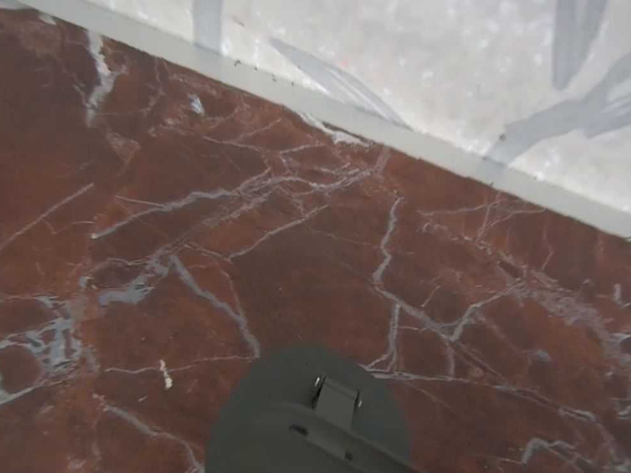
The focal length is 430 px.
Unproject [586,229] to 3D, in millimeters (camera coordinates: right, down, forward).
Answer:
(160, -3, 260)

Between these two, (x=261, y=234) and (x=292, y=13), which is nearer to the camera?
(x=261, y=234)

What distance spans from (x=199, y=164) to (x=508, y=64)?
7.00 inches

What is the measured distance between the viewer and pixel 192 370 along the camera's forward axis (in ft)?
0.602

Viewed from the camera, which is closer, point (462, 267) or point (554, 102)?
point (462, 267)

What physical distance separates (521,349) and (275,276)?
5.05 inches

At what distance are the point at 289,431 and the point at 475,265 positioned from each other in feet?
0.567

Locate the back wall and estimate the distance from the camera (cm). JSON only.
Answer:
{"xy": [573, 55], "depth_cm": 23.8}

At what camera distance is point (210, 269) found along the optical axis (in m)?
0.206

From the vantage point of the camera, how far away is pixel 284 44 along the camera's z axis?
0.282 metres

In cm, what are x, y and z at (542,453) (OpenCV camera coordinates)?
(10.4, 9.4, 19.4)

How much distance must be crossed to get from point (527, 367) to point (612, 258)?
0.092 meters

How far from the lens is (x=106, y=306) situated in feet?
0.621

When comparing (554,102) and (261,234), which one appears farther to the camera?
(554,102)

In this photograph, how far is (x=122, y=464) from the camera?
16.2 cm

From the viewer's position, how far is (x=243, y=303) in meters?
0.202

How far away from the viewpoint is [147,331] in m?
0.188

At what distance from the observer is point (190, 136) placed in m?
0.240
